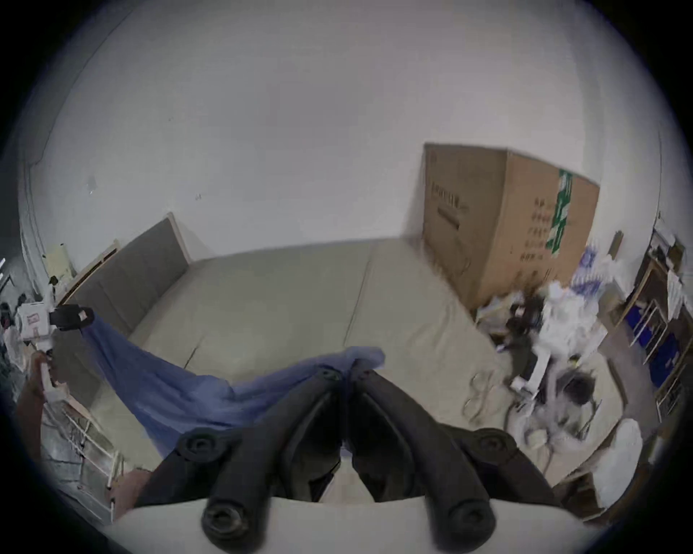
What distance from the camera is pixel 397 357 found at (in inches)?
19.52

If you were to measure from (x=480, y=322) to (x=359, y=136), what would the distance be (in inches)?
35.51

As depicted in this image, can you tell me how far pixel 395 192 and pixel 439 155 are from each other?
302 millimetres

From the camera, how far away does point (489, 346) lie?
1.543 ft

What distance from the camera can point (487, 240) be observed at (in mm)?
474

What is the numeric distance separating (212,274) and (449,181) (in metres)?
1.212

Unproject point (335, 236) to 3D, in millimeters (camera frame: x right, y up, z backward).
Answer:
(-61, 222, -1095)

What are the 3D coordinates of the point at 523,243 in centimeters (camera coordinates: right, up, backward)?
(50.8, 9.8, -44.1)

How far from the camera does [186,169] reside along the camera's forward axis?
828 mm

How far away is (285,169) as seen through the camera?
886mm

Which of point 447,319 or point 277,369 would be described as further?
point 447,319

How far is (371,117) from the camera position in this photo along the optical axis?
0.744 meters

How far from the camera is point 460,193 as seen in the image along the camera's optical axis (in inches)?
23.29

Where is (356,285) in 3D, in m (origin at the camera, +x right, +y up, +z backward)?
(0.037, -0.030, -0.760)

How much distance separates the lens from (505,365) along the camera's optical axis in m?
0.409

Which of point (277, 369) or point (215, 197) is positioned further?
point (215, 197)

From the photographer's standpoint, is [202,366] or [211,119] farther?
[211,119]

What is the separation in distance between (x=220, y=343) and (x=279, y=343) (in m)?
0.217

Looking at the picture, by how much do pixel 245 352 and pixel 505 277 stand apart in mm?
827

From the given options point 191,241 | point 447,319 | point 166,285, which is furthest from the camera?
point 191,241

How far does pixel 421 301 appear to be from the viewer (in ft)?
2.149

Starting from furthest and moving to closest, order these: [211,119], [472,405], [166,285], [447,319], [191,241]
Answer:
[191,241] > [166,285] > [211,119] > [447,319] > [472,405]

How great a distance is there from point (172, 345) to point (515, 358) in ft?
3.722
